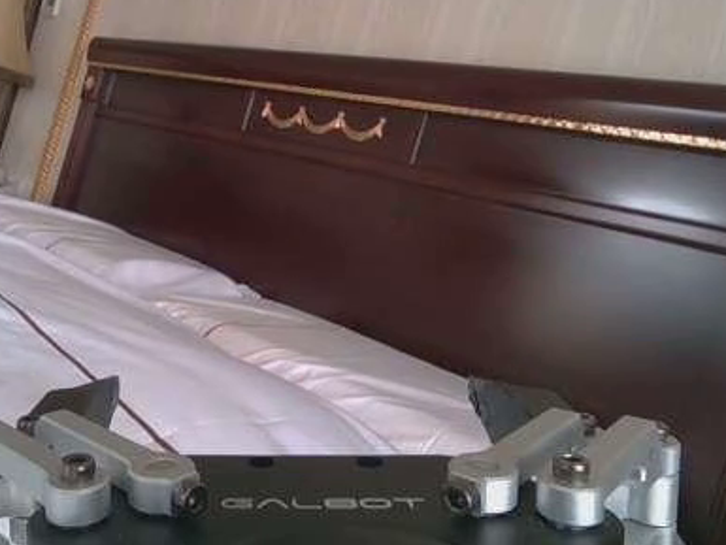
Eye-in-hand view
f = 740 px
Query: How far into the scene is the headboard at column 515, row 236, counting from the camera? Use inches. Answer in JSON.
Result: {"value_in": 50.4}
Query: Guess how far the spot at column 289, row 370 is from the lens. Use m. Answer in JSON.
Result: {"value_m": 0.938}
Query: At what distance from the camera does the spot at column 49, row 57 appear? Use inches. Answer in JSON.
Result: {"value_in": 93.8}
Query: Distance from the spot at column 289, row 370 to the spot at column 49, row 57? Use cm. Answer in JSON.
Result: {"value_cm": 194.7}
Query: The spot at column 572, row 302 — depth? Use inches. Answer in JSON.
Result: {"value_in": 47.9}
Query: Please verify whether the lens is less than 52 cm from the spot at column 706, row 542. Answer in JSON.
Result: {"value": false}
